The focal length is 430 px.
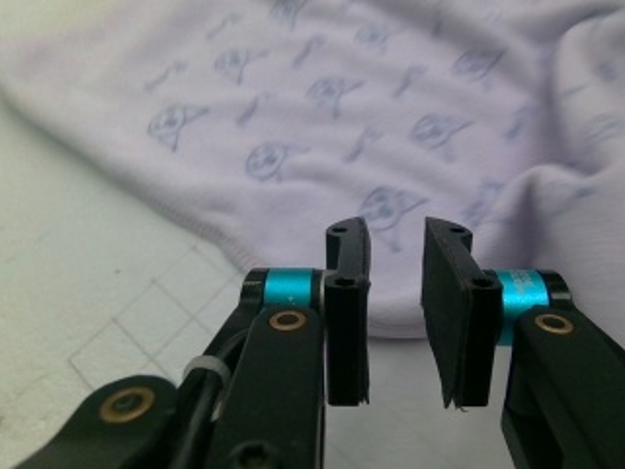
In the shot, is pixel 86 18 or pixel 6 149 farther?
pixel 86 18

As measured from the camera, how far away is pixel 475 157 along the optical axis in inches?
7.38

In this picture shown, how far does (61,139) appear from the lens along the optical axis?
0.224 metres

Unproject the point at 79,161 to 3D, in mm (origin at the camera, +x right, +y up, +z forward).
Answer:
(-112, 35, 215)

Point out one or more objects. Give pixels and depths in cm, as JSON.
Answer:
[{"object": "towel", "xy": [524, 118], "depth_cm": 19.6}]

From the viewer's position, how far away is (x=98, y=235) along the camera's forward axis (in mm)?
190

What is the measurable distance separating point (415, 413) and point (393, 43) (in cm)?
19.3

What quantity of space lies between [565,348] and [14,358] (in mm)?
182

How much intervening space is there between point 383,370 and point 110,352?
99mm

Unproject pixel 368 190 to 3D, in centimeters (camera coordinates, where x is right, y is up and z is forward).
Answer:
(2.5, 1.9, 18.4)

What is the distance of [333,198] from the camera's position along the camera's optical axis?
0.602ft

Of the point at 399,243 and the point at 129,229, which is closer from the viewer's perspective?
the point at 399,243

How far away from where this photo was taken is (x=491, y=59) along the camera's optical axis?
22.1cm

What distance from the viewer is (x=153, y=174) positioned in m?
0.203

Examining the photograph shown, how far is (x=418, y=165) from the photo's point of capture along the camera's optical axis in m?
0.188

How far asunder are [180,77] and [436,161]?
0.147 meters

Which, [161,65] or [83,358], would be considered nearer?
[83,358]

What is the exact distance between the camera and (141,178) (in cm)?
20.3
